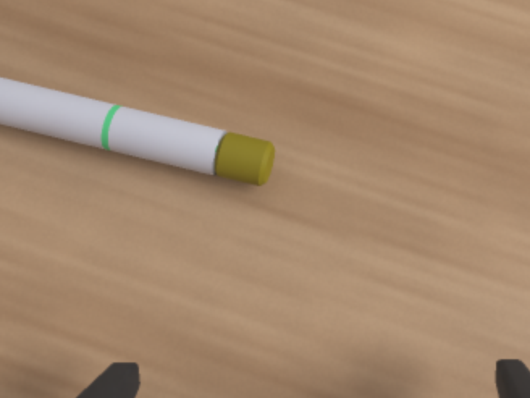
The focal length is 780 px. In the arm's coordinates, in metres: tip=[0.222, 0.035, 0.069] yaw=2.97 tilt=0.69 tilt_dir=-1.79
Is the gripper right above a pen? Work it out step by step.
Pen: at (65, 115)
Where the gripper would land if lowered straight down: (319, 383)
Gap right in the picture ≈ -0.059 m
Gap up in the picture ≈ 0.058 m
Picture right, in the arm's axes = (cos(yaw), sin(yaw)) = (cos(2.97), sin(2.97)) = (-0.985, 0.171)
Picture up, in the arm's axes = (-sin(yaw), cos(yaw)) = (-0.171, -0.985)
Move = gap right × picture right + gap up × picture up = -0.059 × (-0.985, 0.171) + 0.058 × (-0.171, -0.985) = (0.048, -0.067) m
Target = tip + move = (0.222, 0.035) + (0.048, -0.067) = (0.270, -0.032) m
Distance to move = √(0.048² + (-0.067)²) = 0.082 m
Lined up (within 0.02 m)? 0.082 ≥ 0.02, so no
